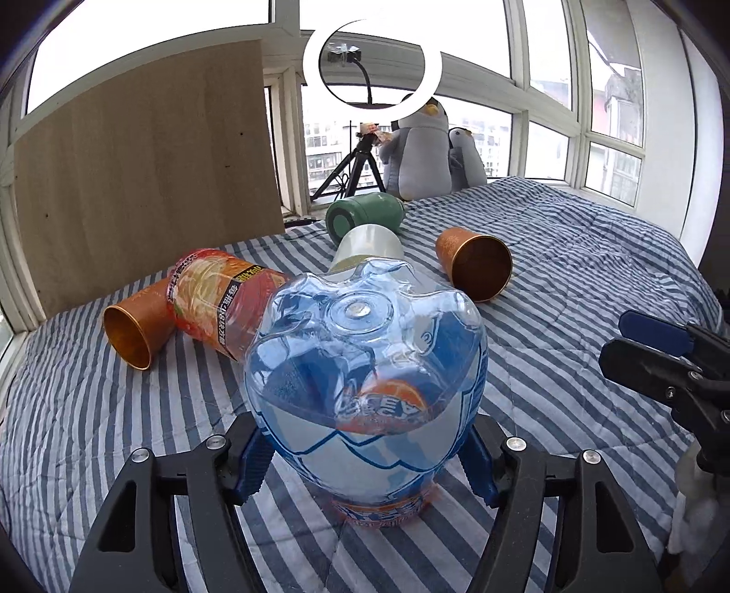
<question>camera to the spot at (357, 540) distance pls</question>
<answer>I'd estimate 11.1 centimeters.</answer>
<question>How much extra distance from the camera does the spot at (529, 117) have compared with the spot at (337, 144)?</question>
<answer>Something like 19.8 centimeters.</answer>
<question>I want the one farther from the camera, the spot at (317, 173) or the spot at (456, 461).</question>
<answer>The spot at (317, 173), I'd say.</answer>
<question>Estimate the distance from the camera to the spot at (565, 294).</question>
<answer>28.6 centimeters, roughly.</answer>
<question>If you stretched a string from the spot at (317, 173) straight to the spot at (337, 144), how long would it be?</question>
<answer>~8.4 centimeters</answer>
